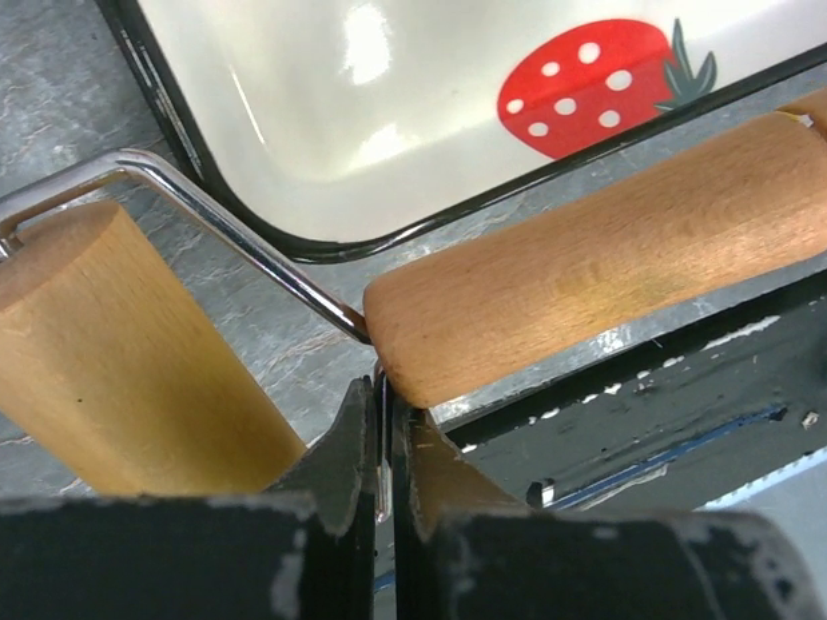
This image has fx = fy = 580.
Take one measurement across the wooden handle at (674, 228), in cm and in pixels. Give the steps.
Physical span ≈ 2.5 cm
Opposite edges: (651, 169), (700, 293)
Span in the image = √((700 - 651)² + (293 - 169)²) = 133 px
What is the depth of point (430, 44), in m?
0.18
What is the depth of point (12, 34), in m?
0.15
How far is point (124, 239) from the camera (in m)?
0.10
